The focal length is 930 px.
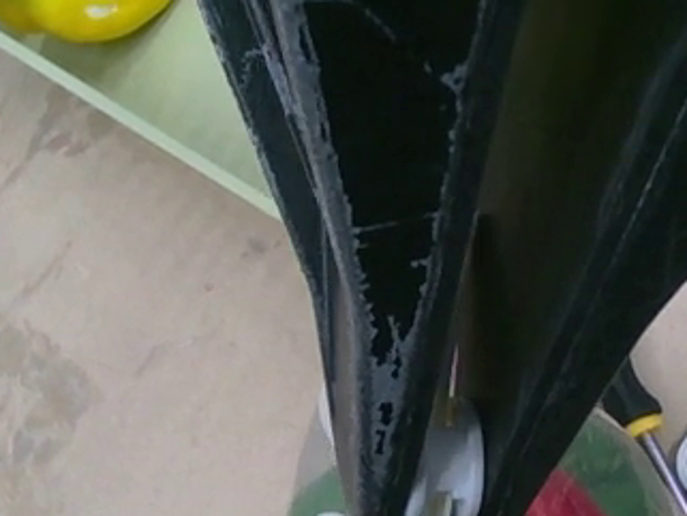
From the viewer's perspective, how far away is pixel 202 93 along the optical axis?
0.467 m

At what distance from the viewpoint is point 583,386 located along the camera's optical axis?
0.095m

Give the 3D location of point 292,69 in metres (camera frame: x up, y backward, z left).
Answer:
(0.014, -0.071, 0.003)

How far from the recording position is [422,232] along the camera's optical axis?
0.264 feet

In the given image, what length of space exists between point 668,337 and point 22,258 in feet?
1.027

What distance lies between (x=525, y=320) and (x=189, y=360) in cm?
33.6

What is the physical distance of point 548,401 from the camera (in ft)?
0.315

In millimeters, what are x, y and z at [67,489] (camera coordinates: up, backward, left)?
(-102, -418, 119)

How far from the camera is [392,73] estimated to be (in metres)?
0.069

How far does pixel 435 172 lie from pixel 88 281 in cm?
40.2

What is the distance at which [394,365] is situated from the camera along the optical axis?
9.3cm

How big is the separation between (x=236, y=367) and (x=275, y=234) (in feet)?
0.204

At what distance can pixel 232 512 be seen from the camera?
15.06 inches

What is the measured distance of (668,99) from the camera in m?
0.070

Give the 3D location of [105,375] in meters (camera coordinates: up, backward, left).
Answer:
(-0.054, -0.433, 0.105)

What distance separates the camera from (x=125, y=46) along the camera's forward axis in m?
0.497
